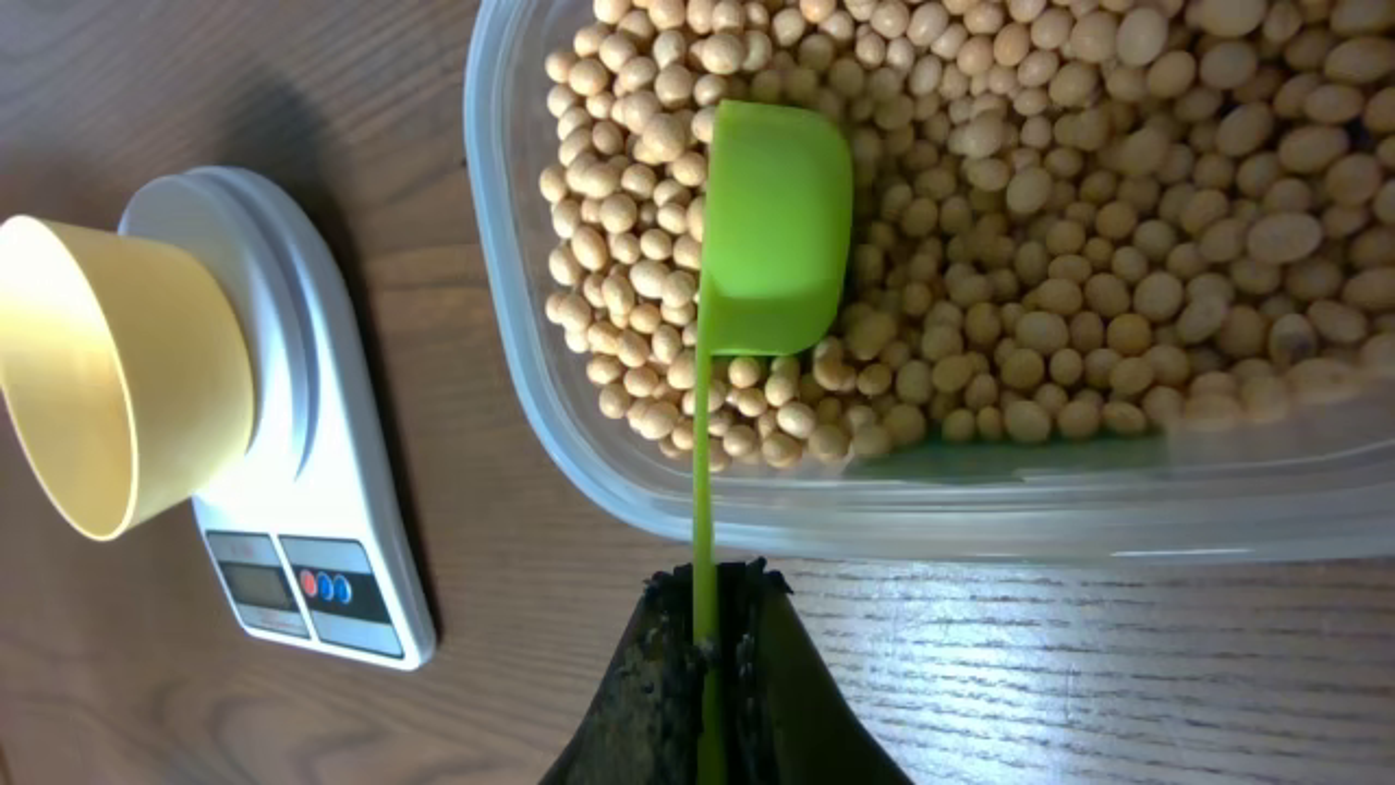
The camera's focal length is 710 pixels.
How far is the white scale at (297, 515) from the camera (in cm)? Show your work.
True size ≈ 21.6 cm
Opposite edges: (209, 168), (338, 655)
Apparent size = √((338 - 209)² + (655 - 168)²) = 504 px
Depth = focal length × true size / apparent size = 710 × 21.6 / 504 = 30.4 cm
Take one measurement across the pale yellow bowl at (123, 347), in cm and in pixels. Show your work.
True size ≈ 10.2 cm
Opposite edges: (127, 238), (127, 528)
Apparent size = 528 - 238 = 290 px
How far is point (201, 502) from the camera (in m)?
0.35
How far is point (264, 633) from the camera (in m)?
0.36
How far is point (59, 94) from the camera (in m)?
0.41
